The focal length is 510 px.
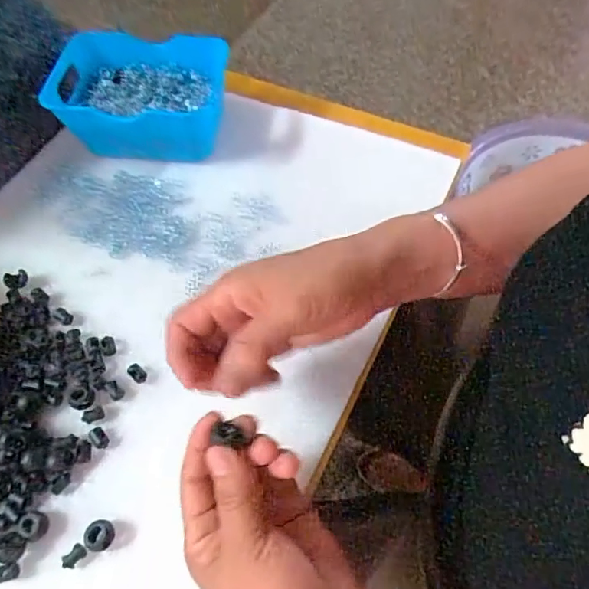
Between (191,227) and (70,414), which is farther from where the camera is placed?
(191,227)

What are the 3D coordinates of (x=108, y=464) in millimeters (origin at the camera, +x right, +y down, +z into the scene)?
(-126, 115, 345)

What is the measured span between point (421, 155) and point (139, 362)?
301mm

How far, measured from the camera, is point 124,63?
0.481m

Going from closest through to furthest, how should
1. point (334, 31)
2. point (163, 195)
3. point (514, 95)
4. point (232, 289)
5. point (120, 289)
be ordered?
point (232, 289) < point (120, 289) < point (163, 195) < point (514, 95) < point (334, 31)

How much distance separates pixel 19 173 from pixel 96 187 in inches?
2.98

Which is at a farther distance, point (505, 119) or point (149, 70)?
point (505, 119)

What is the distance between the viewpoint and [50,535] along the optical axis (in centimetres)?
32.2

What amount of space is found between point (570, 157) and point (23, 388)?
0.416m

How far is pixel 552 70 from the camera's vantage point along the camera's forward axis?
1.304m

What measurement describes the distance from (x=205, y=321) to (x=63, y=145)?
12.11 inches

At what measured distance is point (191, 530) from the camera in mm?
264

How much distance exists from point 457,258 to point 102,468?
0.271 metres

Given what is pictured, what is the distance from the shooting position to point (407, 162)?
1.505 ft

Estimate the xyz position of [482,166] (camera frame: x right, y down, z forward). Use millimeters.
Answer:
(290, -197, 782)

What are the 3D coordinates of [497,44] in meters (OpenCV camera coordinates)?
(0.518, -0.639, 1.298)

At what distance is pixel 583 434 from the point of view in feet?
0.607

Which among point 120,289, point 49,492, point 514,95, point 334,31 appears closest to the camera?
point 49,492

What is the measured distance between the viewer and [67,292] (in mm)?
415

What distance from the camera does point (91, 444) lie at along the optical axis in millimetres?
349

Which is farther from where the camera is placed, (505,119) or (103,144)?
(505,119)

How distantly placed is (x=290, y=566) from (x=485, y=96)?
1281 mm

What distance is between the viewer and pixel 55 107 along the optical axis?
0.432 metres
